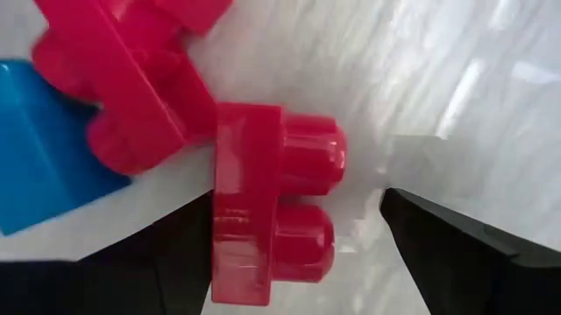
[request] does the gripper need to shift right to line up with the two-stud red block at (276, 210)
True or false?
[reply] false
